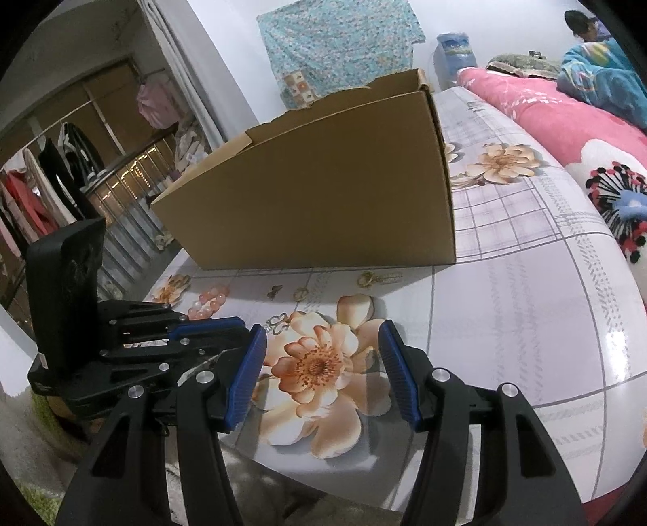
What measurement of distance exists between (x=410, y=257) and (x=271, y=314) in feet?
0.383

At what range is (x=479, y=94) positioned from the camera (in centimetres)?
39.4

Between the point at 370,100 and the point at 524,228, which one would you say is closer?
the point at 524,228

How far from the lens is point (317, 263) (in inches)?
8.13

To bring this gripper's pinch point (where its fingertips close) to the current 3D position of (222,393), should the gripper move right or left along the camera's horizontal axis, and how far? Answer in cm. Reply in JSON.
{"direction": "left", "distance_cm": 3.2}

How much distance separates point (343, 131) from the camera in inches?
4.32

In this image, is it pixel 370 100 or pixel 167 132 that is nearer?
pixel 370 100

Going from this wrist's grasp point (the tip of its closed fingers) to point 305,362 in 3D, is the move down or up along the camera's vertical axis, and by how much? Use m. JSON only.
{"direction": "down", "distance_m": 0.025}

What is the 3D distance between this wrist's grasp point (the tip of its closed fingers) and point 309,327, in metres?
0.043

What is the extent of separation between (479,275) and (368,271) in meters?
0.082

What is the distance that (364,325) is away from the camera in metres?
0.153

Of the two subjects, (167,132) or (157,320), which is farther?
(167,132)

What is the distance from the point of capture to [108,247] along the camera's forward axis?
1800 mm

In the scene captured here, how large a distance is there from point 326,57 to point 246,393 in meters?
2.341

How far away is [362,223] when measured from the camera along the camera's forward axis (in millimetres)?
155

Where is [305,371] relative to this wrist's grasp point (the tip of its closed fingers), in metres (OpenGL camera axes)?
(-0.011, -0.029, -0.018)

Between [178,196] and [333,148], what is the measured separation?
6.27 inches

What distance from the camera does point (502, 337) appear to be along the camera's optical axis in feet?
0.333

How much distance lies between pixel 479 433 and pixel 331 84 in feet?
7.698

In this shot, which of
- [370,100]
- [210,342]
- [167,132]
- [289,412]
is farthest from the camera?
[167,132]

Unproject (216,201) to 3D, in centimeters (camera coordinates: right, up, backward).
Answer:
(-8.5, 5.4, -18.5)

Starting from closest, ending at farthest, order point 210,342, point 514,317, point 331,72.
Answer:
point 514,317, point 210,342, point 331,72

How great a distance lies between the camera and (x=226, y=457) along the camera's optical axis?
118mm

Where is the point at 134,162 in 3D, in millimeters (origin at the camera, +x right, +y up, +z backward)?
(-2003, 1123, -1932)

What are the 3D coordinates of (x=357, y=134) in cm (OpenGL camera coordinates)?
(1.8, 6.5, -10.9)

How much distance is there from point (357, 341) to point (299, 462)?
0.268ft

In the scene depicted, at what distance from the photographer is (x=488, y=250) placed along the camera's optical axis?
14.3cm
